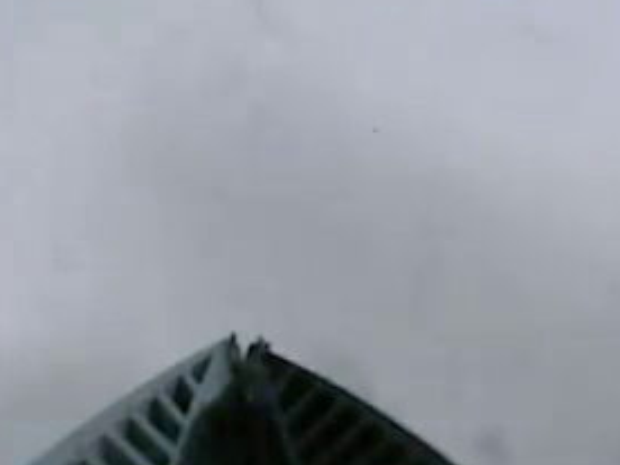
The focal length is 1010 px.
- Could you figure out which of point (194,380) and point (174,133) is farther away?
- Point (174,133)
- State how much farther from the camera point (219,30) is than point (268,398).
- 6.5 cm
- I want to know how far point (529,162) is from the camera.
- 17.7 cm
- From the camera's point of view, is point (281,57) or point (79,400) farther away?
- Point (281,57)
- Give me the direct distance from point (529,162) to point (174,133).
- 6.2 cm
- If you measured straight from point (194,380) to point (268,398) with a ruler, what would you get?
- 1.0 cm
